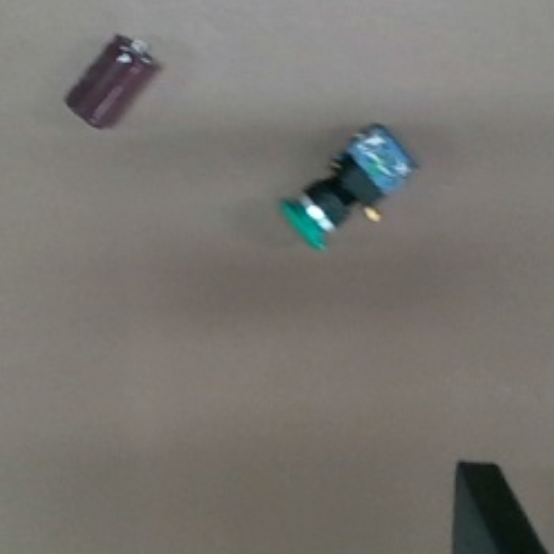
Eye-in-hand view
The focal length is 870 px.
Q1. If the green-capped push button at pixel (x=347, y=188) tows the small maroon cylinder at pixel (x=112, y=79) behind it, which way is the pair heading in the image, left or right?
A1. Right.

Q2. Printed on a clear overhead transparency and flipped over, which side of the green-capped push button at pixel (x=347, y=188) would the small maroon cylinder at pixel (x=112, y=79) show up on, left or right?
A2. Right.

Q3. If a printer prints this photo starting from its top edge, which of the small maroon cylinder at pixel (x=112, y=79) or the green-capped push button at pixel (x=347, y=188) gets printed first?
A3. The small maroon cylinder.

